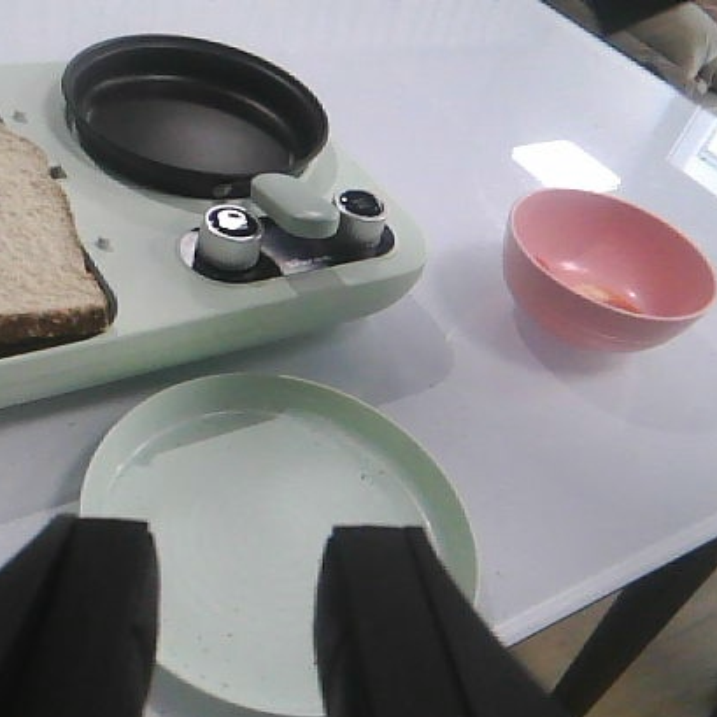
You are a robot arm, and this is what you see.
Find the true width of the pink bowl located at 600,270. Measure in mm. 136 mm
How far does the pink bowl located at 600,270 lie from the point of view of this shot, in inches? 23.6 in
